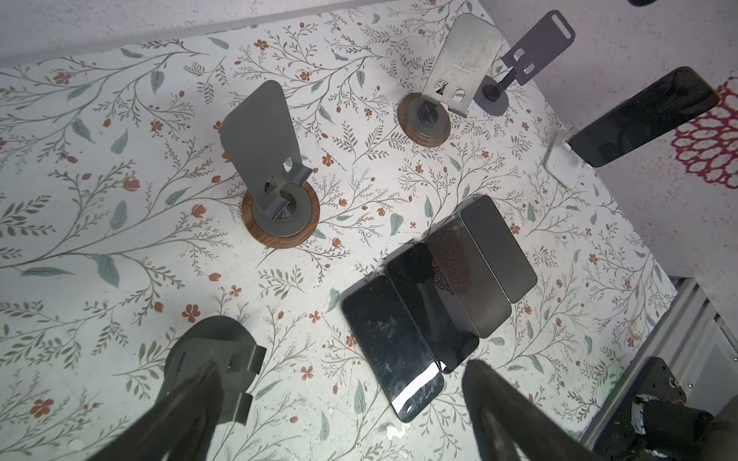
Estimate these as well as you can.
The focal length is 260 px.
Q: What's the depth of the dark phone at (385,332) in this frame? I need it in metres.
A: 0.307 metres.
Q: distance camera the white stand at (562,162)
I need it in metres.
A: 0.479 metres.
Q: When you look at this photo, can you tell me which of the two, the wood-rimmed disc at (278,242) or the grey metal phone stand at (549,37), is positioned farther away from the camera that took it?
A: The grey metal phone stand.
Q: I need the width of the dark phone at (385,332). I need it in metres.
A: 0.071 metres.
